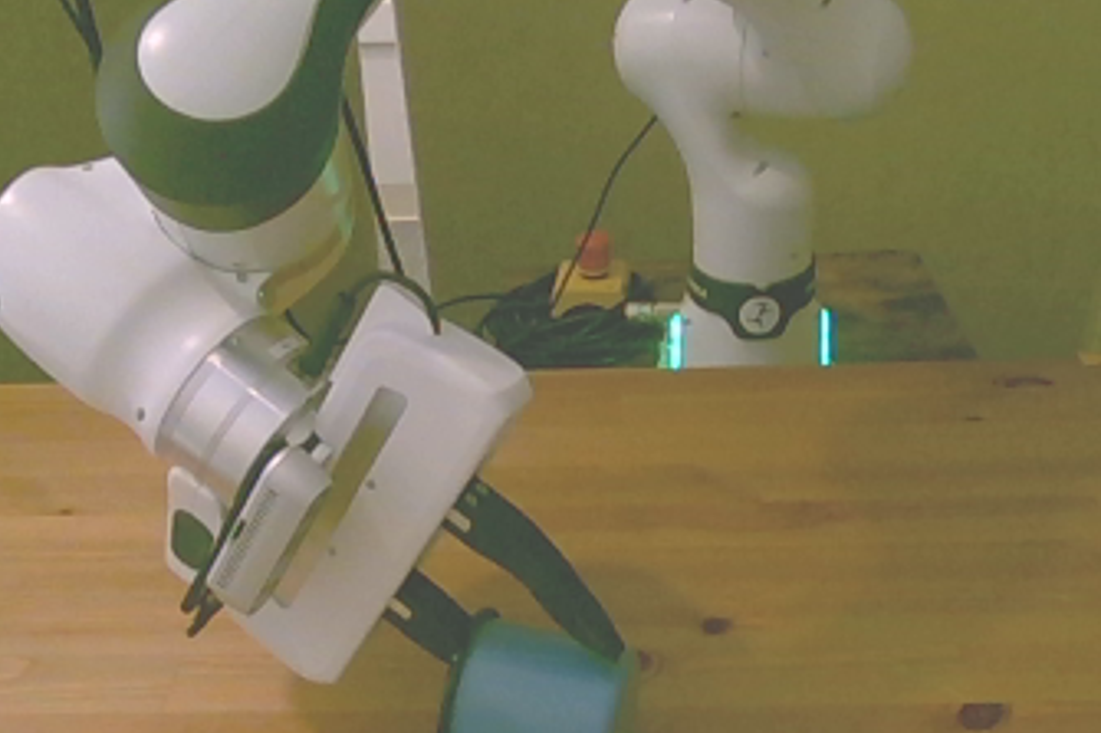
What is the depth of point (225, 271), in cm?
60.7
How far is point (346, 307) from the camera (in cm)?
56.0
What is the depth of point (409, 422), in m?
0.557
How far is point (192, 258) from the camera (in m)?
0.600
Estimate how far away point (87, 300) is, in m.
0.569
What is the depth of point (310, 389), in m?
0.576
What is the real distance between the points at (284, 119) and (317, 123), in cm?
1.5
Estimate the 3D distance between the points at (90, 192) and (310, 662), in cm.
24.6
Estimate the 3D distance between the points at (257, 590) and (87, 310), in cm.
15.5
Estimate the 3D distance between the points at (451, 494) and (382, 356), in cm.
6.9
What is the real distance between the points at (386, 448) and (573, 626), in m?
0.115
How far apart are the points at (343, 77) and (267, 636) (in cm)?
27.0
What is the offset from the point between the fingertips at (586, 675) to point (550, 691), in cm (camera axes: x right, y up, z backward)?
-1.7, -1.0, -1.4
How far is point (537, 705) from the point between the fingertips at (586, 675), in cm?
2.7
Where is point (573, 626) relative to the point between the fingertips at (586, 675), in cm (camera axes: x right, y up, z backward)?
-0.6, 2.6, 2.2
